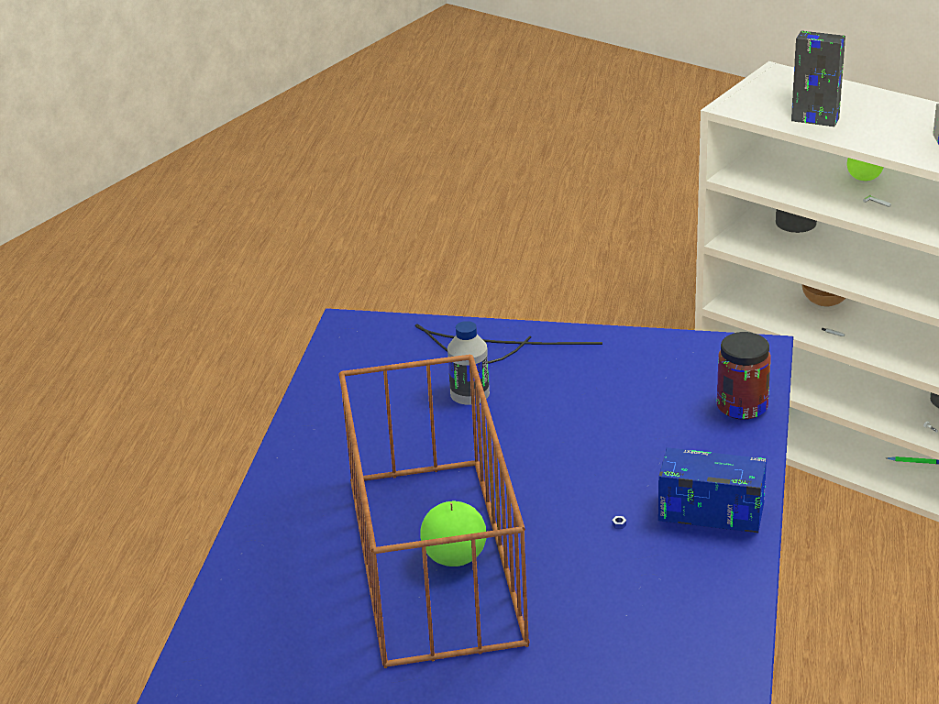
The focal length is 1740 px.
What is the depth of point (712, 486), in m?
2.213
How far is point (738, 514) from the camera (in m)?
2.228
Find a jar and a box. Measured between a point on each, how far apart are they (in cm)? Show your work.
Jar: at (744, 375), depth ≈ 239.6 cm
Box: at (712, 489), depth ≈ 221.7 cm
Difference in the image plane ≈ 16.0 cm
Depth difference = 239.6 - 221.7 = 17.9 cm
Straight-line distance = √(difference in the image plane² + depth difference²) = √(16.0² + 17.9²) = 24.0 cm
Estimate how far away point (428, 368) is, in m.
2.283
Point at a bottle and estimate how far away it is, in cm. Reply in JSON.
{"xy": [461, 368], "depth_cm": 247.5}
